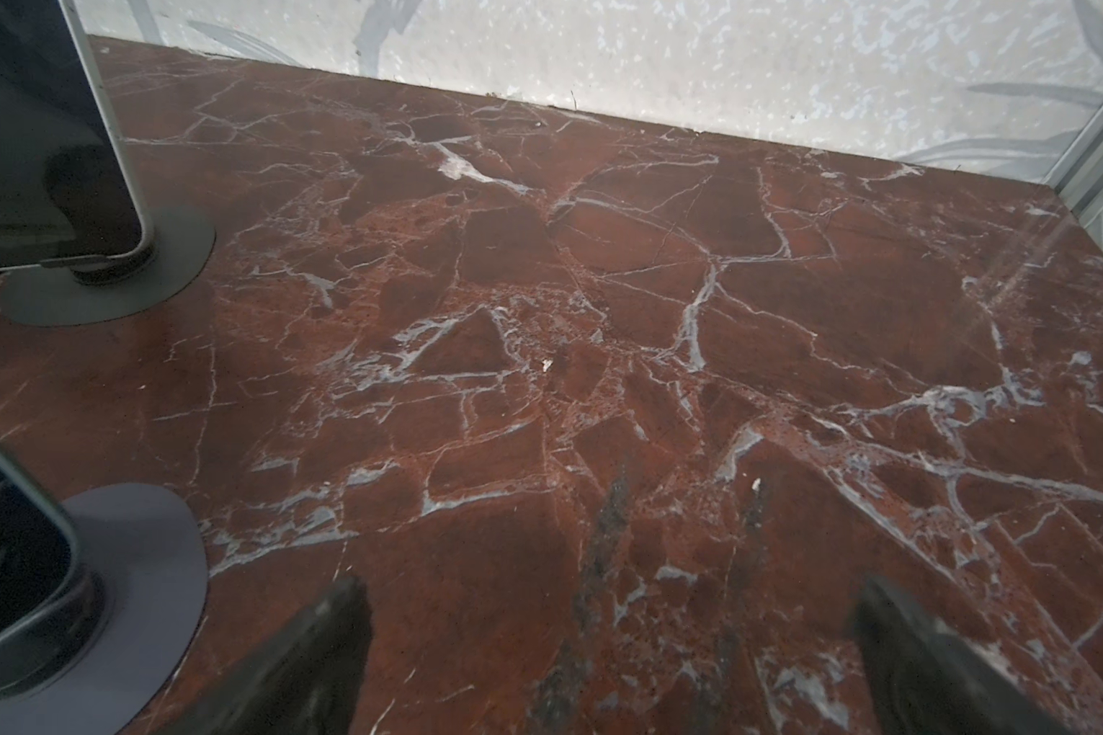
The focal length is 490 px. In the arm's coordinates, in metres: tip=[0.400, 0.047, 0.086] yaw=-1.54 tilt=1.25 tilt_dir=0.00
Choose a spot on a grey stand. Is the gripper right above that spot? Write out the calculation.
Grey stand: pixel (140, 537)
Where the gripper would land: (581, 686)
Error right in the image: about -0.150 m
Error up in the image: about 0.040 m
Image right, in the arm's axes = (cos(yaw), sin(yaw)) = (cos(-1.54), sin(-1.54)) = (0.031, -1.000)
Image up, in the arm's axes = (-sin(yaw), cos(yaw)) = (1.000, 0.031)
Move = error right * image right + error up * image up = -0.150 * (0.031, -1.000) + 0.040 * (1.000, 0.031) = (0.035, 0.151) m
Target = tip + move = (0.400, 0.047) + (0.035, 0.151) = (0.435, 0.198) m
Length of the move = sqrt(0.035^2 + 0.151^2) = 0.155 m
Lined up (within 0.02 m)? 0.155 >= 0.02, so no
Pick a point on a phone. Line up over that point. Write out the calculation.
Phone: pixel (34, 192)
Where the gripper would land: (581, 686)
Error right in the image: about -0.214 m
Error up in the image: about 0.136 m
Image right, in the arm's axes = (cos(yaw), sin(yaw)) = (cos(-1.54), sin(-1.54)) = (0.031, -1.000)
Image up, in the arm's axes = (-sin(yaw), cos(yaw)) = (1.000, 0.031)
Move = error right * image right + error up * image up = -0.214 * (0.031, -1.000) + 0.136 * (1.000, 0.031) = (0.129, 0.218) m
Target = tip + move = (0.400, 0.047) + (0.129, 0.218) = (0.529, 0.265) m
Length of the move = sqrt(0.129^2 + 0.218^2) = 0.253 m
Lined up to begin with (within 0.02 m)? 0.253 >= 0.02, so no
